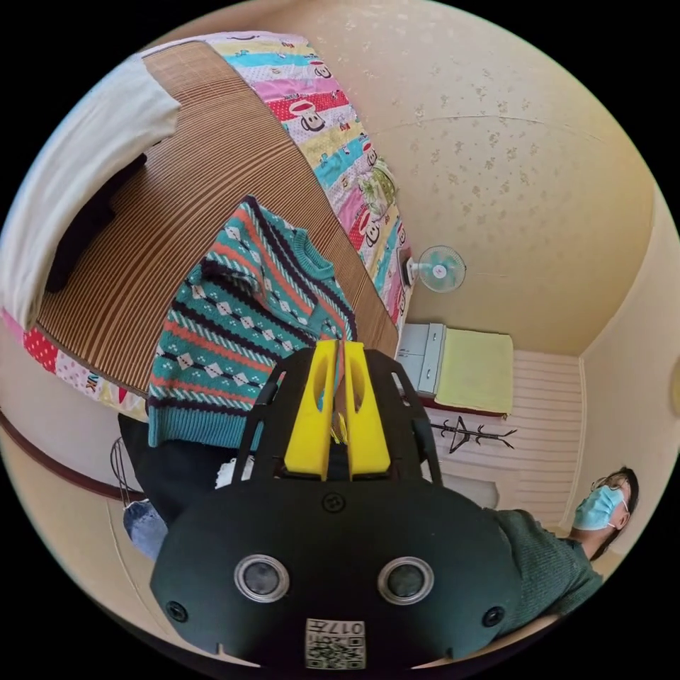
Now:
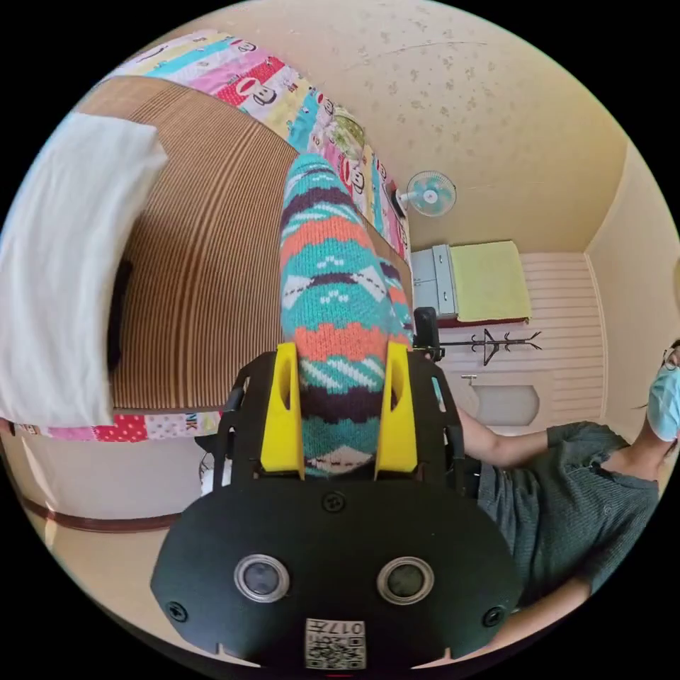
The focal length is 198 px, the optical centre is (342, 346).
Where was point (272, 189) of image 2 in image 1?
[274, 206]
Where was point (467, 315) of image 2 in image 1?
[444, 398]
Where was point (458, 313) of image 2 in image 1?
[436, 394]
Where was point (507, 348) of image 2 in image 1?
[478, 440]
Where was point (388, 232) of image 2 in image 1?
[387, 293]
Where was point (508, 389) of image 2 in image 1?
[469, 481]
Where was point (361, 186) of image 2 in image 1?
[373, 240]
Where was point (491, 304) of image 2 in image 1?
[472, 393]
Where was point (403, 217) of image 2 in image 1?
[408, 285]
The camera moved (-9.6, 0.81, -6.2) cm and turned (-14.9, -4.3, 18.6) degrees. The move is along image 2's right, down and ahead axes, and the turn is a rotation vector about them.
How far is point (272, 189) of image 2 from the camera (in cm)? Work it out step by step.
In image 1: (274, 206)
Lens distortion: too large to triangulate
Estimated depth ≈ 41.0 cm
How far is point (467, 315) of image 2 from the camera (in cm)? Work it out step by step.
In image 1: (444, 398)
Lens distortion: too large to triangulate
Estimated depth ≈ 202.4 cm
